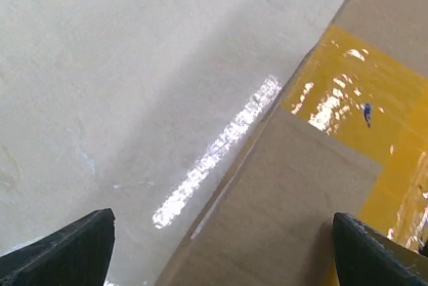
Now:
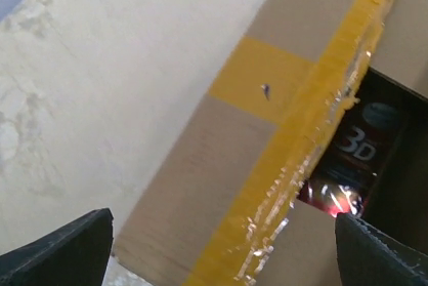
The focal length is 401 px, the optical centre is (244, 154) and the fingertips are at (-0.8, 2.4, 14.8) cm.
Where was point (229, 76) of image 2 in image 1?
[314, 85]
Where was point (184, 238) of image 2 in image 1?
out of view
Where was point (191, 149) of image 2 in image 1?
[263, 190]
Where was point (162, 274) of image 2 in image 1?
out of view
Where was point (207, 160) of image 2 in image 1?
[286, 209]
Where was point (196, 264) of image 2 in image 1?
out of view
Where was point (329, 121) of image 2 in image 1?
out of view
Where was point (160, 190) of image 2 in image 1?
[218, 251]
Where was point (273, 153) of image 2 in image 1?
[377, 205]
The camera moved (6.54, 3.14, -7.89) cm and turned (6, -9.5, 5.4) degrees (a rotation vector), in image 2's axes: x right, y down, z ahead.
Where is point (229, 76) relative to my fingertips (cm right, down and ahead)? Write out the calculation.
In image 1: (314, 85)
Lens distortion: small
Corrected for the turn = (314, 85) rotated by (-6, 9.5, -5.4) degrees = (379, 116)
Shift in x = 379 - 229 = 150 px
Pixels from centre = 379 - 244 = 135 px
Depth = (focal length × move right - pixels from centre × move ahead) / shift = (401 × 6.54 - 135 × (-7.89)) / 150 = (2622.54 - (-1065.15)) / 150 = 3687.69 / 150 = 24.6 cm
Right of the camera = (x - centre x) × depth / focal length = (229 - 244) × 24.6 / 401 = -0.9 cm
Down from the camera = (y - centre y) × depth / focal length = (76 - 154) × 24.6 / 401 = -4.8 cm
From the fingertips = (right, down, depth) - fingertips = (-0.9, -4.8, 24.6) - (-0.8, 2.4, 14.8) = (-0.1, -7.2, 9.8) cm
If I closed now, would that point be between the fingertips? no
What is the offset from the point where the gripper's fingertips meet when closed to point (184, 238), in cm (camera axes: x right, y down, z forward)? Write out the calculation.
In image 1: out of view, so can't triangulate
Depth by eye ≈ 21.2 cm
Right of the camera = (x - centre x) × depth / focal length = (184 - 244) × 21.2 / 401 = -3.2 cm
Down from the camera = (y - centre y) × depth / focal length = (238 - 154) × 21.2 / 401 = 4.4 cm
From the fingertips = (right, down, depth) - fingertips = (-3.2, 4.4, 21.2) - (-0.8, 2.4, 14.8) = (-2.4, 2.0, 6.4) cm
If I closed now, would that point be between the fingertips? no
